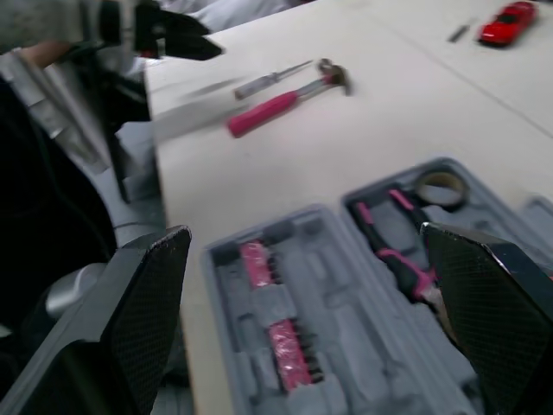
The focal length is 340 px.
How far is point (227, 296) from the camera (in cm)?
27.7
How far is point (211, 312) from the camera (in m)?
0.276
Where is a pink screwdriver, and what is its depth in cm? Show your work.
Position in the image: (334, 77)
Opposite edges: (248, 110), (345, 72)
Size in the image = √((345 − 248)² + (110 − 72)²) = 104 px
Physical size ≈ 14.0 cm
Depth = focal length × physical size ÷ size in the image = 340 × 14.0 ÷ 104 = 45.8 cm
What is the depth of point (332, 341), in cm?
23.7
